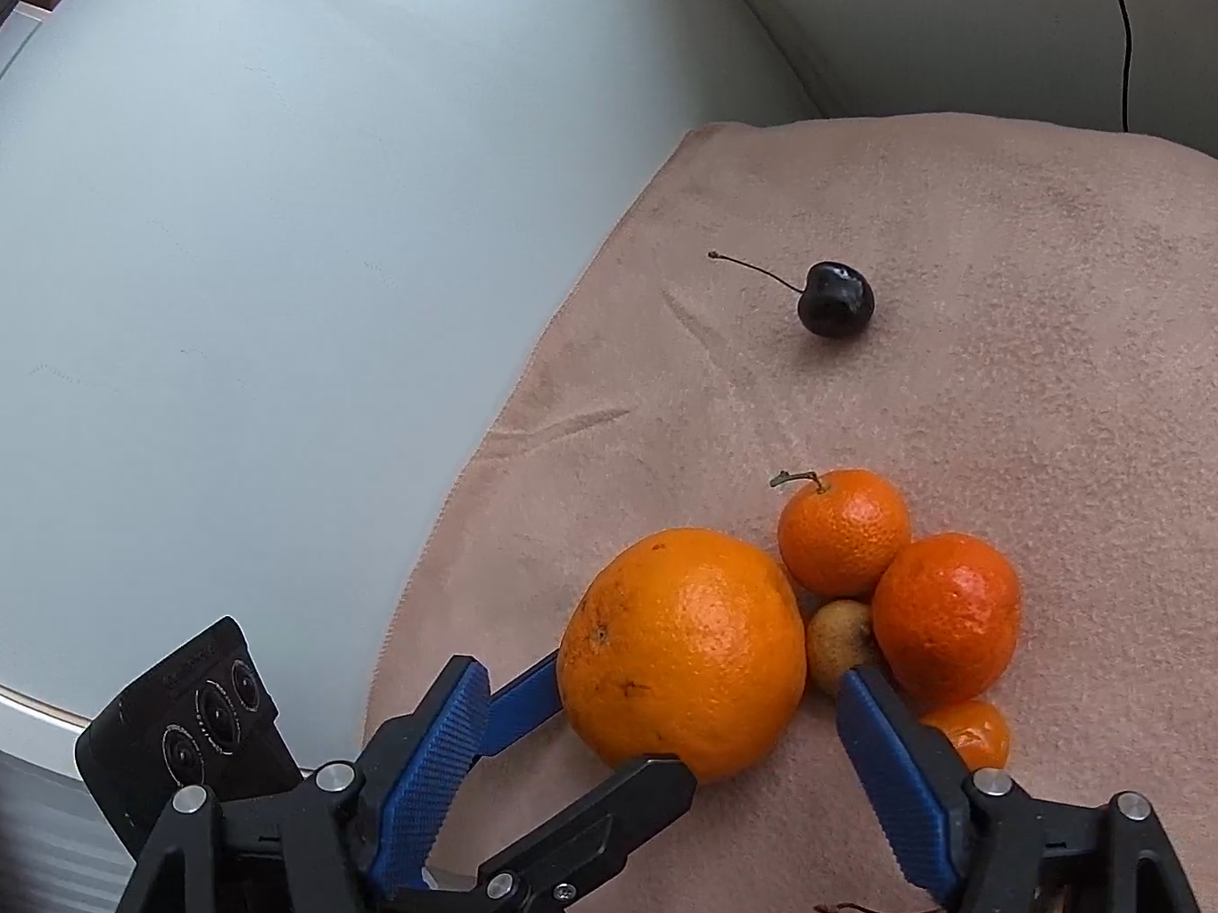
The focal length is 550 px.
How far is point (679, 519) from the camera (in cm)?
20.0
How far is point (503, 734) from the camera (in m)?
0.18
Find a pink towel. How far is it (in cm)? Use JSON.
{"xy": [1105, 369], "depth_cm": 11.8}
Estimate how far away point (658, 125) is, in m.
0.28
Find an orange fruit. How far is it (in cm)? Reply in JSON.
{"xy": [684, 646], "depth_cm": 12.0}
